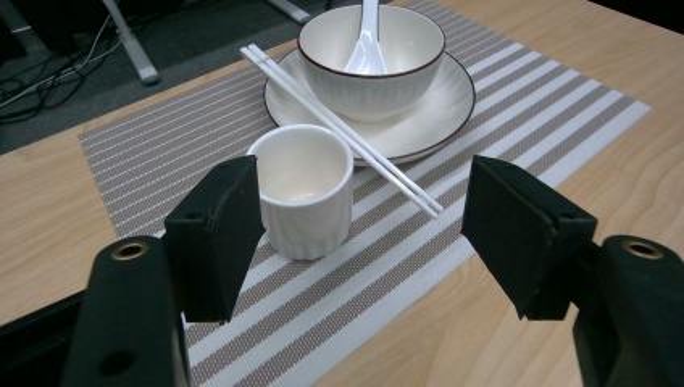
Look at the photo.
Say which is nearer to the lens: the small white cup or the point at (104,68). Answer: small white cup
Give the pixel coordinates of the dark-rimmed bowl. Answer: (368,94)
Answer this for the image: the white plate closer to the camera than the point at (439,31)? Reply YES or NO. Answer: NO
